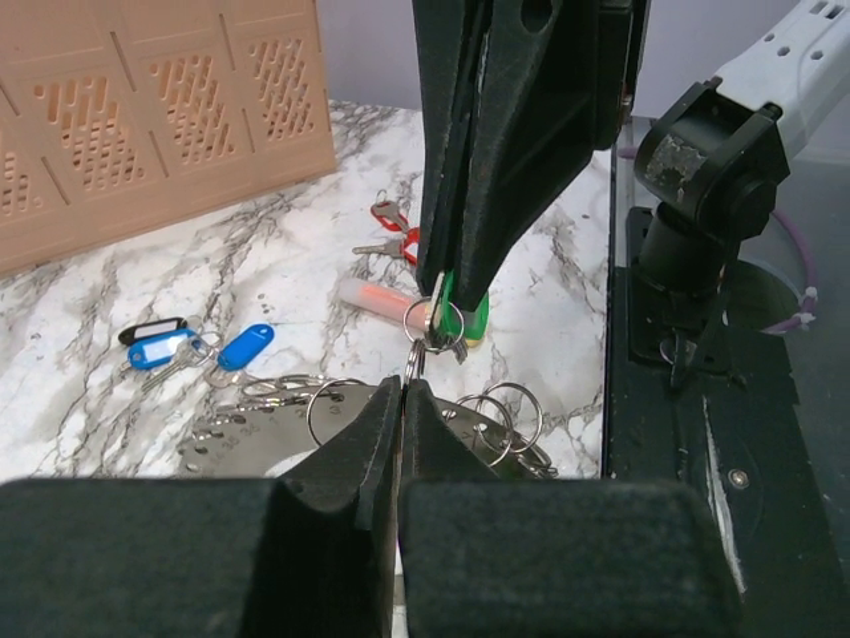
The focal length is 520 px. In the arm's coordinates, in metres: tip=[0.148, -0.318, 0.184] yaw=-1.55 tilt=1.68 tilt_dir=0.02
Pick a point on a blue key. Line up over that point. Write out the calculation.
Blue key: at (253, 342)
Going straight down, the gripper lands at: (415, 600)
Offset right in the image ≈ -0.121 m
Offset up in the image ≈ 0.175 m
Image right, in the arm's axes = (cos(yaw), sin(yaw)) = (cos(-1.55), sin(-1.55)) = (0.021, -1.000)
Image up, in the arm's axes = (-sin(yaw), cos(yaw)) = (1.000, 0.021)
Move = offset right × image right + offset up × image up = -0.121 × (0.021, -1.000) + 0.175 × (1.000, 0.021) = (0.172, 0.125) m
Target = tip + move = (0.148, -0.318) + (0.172, 0.125) = (0.320, -0.193) m
Length of the move = √(0.172² + 0.125²) = 0.213 m
Already lined up (within 0.02 m)? 0.213 ≥ 0.02, so no
